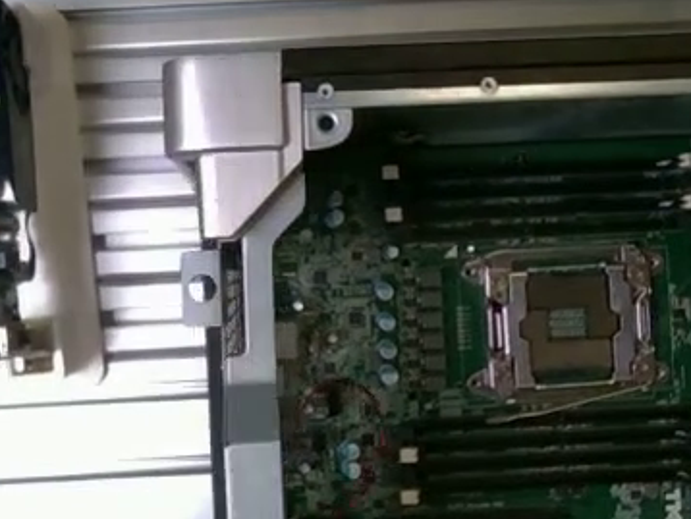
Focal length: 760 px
For the surface at column 244, row 143 versus the surface at column 678, row 112, closer to the camera is the surface at column 244, row 143.
The depth of the surface at column 427, row 460 is 38.2 centimetres.
The distance separating the surface at column 0, row 182 and the surface at column 427, row 460 is roughly 23.9 centimetres.
The distance separating the surface at column 78, row 342 and the surface at column 244, row 143 is roughly 19.8 centimetres.
The surface at column 535, row 263 lies at roughly 39.2 centimetres from the camera.
